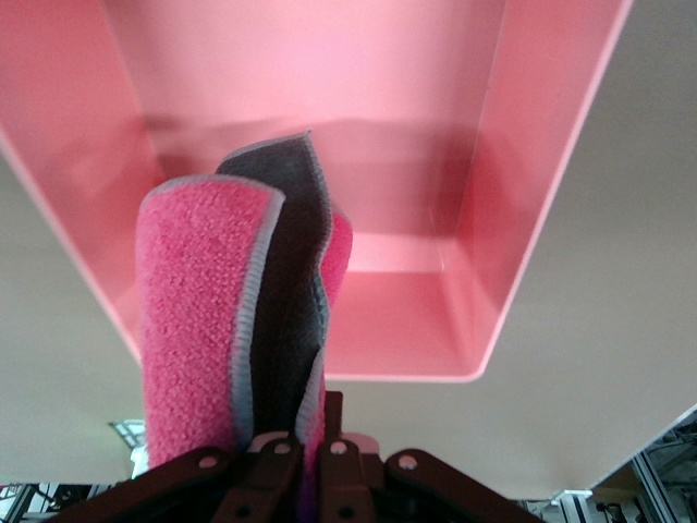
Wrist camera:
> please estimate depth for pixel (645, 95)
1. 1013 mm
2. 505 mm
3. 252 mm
3
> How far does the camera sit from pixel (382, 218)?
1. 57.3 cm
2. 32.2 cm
2
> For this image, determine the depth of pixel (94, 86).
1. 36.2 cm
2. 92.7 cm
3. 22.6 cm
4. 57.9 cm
3
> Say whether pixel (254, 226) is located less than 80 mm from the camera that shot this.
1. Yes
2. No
2
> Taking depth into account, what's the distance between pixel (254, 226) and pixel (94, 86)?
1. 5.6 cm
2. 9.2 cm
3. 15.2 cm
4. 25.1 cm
3
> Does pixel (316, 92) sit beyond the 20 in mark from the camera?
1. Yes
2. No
2
